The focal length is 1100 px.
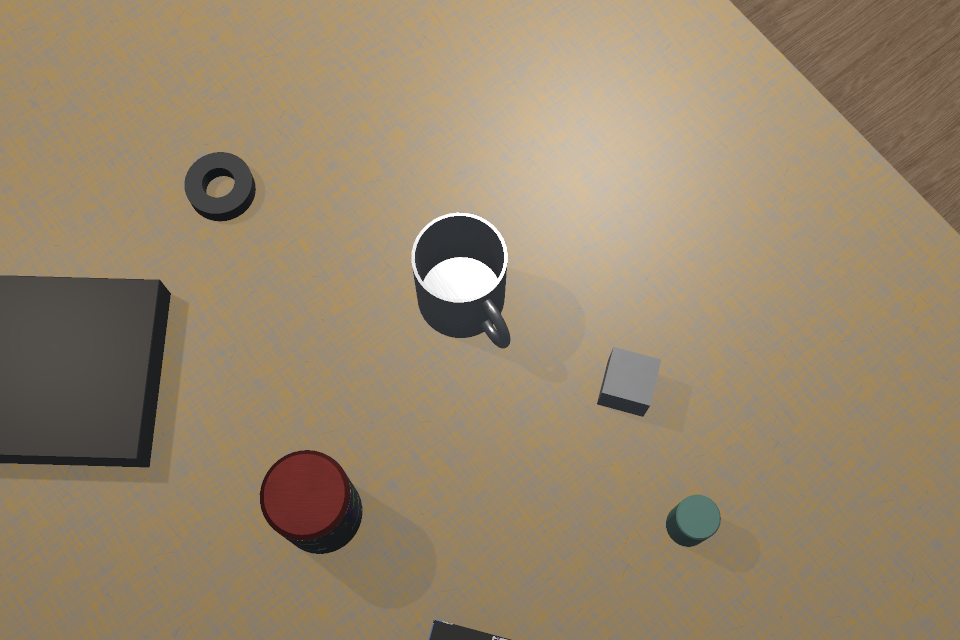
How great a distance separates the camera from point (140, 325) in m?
1.012

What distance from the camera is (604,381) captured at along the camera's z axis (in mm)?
997

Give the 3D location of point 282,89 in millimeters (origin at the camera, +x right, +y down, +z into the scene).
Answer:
(-204, -238, 1134)

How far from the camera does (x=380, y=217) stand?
1090 millimetres

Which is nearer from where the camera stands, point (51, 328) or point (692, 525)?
point (692, 525)

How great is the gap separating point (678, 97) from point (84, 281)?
2.016 feet

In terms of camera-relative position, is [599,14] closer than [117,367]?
No

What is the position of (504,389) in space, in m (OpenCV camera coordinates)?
(0.023, 0.065, 1.036)

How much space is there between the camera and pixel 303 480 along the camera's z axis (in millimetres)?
898

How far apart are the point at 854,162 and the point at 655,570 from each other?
0.460 meters

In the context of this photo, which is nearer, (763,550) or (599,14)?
(763,550)

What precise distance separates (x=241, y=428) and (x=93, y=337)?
15.8cm

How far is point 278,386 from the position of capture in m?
1.036

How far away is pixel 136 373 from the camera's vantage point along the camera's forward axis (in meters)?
0.998

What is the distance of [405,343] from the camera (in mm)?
1050

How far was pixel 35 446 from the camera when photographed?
3.206 ft

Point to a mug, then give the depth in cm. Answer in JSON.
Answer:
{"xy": [462, 272], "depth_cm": 106.8}

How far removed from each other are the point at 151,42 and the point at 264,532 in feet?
1.735
